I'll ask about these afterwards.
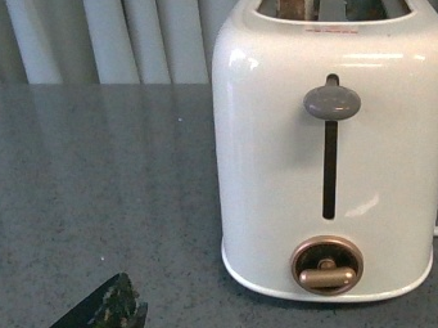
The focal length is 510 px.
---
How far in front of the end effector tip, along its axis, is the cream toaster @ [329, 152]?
about 5.4 inches
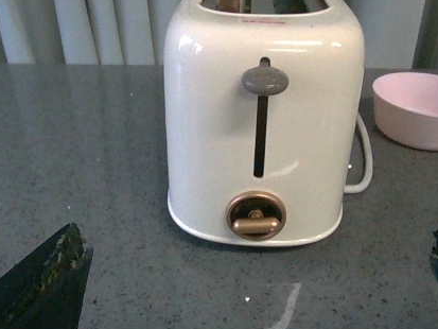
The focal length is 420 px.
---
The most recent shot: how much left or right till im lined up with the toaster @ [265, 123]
right by 0.8 inches
